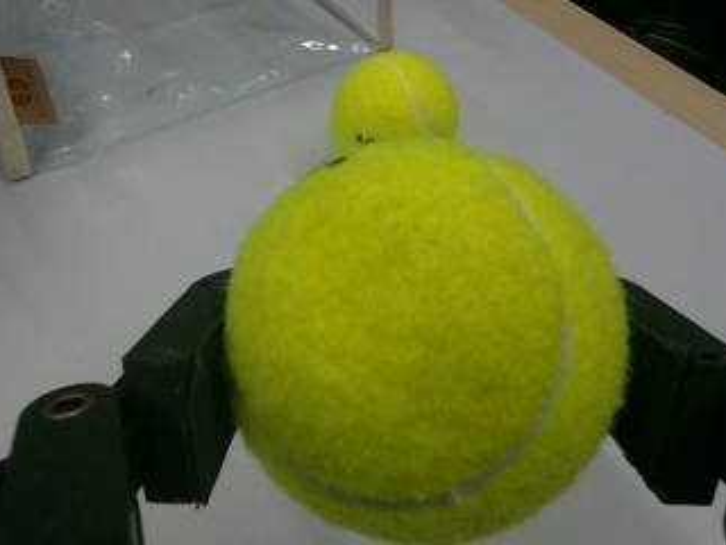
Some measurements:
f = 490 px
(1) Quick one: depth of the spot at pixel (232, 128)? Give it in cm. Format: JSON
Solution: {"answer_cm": 29.2}
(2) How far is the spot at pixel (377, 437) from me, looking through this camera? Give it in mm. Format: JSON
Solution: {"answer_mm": 63}
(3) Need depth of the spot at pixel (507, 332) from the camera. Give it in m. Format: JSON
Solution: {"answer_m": 0.062}
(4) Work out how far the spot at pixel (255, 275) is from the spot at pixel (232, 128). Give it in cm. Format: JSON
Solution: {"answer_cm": 24.5}
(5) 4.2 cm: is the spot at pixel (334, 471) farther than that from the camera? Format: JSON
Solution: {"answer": true}
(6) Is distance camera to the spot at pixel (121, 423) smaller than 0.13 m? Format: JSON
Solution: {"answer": true}
